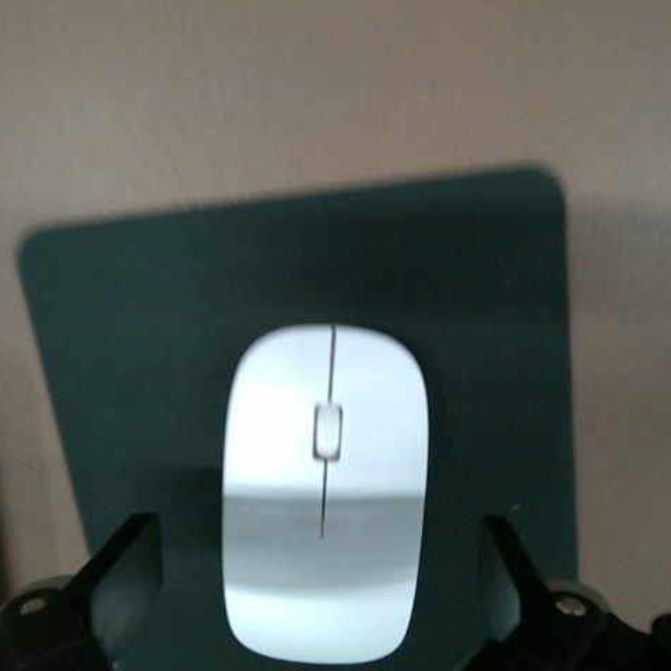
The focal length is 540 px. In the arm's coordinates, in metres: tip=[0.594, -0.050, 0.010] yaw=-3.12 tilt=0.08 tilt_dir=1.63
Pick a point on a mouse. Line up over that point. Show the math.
Mouse: at (326, 418)
Where the gripper would land: (319, 546)
Offset right in the image ~ 0.004 m
Offset up in the image ~ 0.043 m
Image right, in the arm's axes = (cos(yaw), sin(yaw)) = (cos(-3.12), sin(-3.12)) = (-1.000, -0.022)
Image up, in the arm's axes = (-sin(yaw), cos(yaw)) = (0.022, -1.000)
Move = offset right * image right + offset up * image up = 0.004 * (-1.000, -0.022) + 0.043 * (0.022, -1.000) = (-0.003, -0.043) m
Goal = tip + move = (0.594, -0.050) + (-0.003, -0.043) = (0.591, -0.093) m
Distance to move = sqrt((-0.003)**2 + (-0.043)**2) = 0.043 m
Lined up before the move (within 0.02 m)? 0.043 >= 0.02, so no
